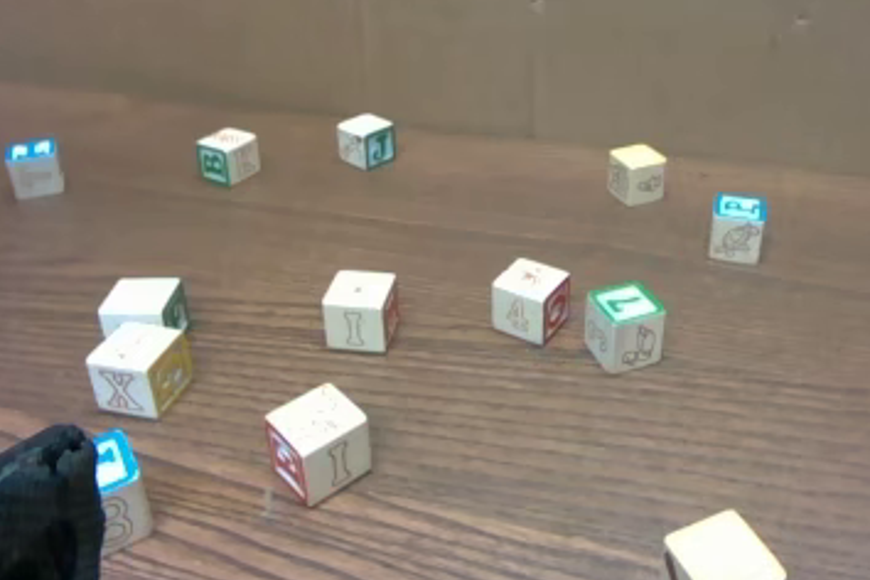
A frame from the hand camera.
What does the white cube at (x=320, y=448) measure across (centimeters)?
Roughly 4.0 centimeters.

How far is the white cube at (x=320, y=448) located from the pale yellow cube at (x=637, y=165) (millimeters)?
About 294 millimeters.

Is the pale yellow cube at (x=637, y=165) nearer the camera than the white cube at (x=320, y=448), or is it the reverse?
The white cube is closer.

